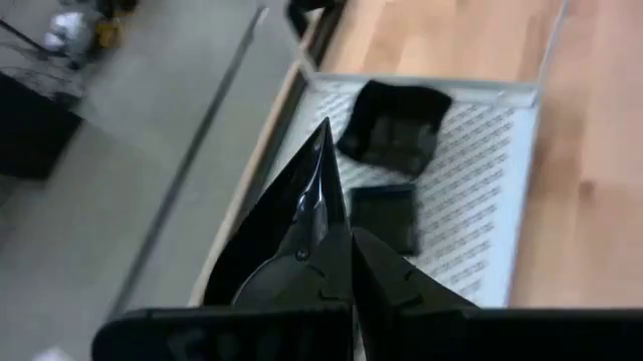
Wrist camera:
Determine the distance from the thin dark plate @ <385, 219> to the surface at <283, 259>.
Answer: about 179 mm
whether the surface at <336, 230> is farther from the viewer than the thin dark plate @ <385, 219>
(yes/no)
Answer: no
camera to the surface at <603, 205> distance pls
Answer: about 241 mm
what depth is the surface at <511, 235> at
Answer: about 252 mm
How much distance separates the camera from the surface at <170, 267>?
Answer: about 1486 mm
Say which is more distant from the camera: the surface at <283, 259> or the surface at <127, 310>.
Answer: the surface at <127, 310>
